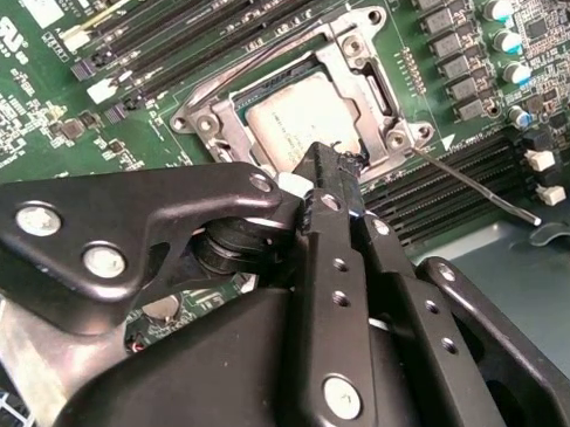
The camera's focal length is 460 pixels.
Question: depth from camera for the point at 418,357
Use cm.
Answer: 8.3 cm.

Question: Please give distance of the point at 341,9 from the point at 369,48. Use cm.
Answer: 1.9 cm.

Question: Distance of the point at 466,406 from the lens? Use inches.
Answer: 2.9 in.

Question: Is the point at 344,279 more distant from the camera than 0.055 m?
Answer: Yes.

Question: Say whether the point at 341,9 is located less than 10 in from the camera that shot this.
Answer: Yes.

